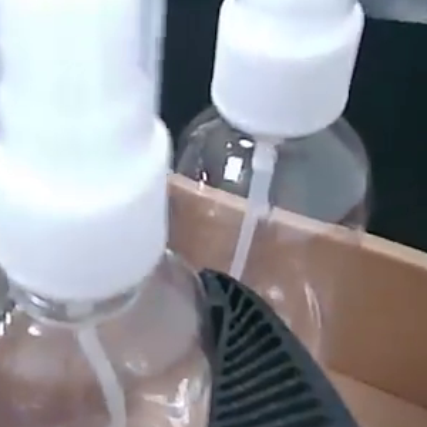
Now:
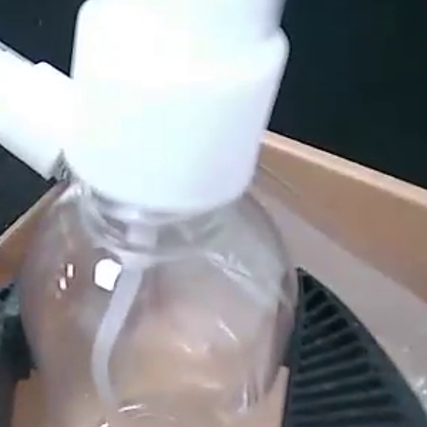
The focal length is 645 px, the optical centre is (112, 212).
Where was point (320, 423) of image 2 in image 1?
on the gripper
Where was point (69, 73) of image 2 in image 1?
hidden
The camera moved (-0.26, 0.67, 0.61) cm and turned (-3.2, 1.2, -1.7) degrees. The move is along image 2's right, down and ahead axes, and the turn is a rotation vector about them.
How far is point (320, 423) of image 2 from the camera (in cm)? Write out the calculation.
Same point in image 1: it moves with the camera, so can't triangulate
Depth by eye ≈ 9.1 cm
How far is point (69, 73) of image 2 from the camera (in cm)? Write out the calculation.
Same point in image 1: hidden, so can't triangulate
Depth by eye ≈ 27.2 cm
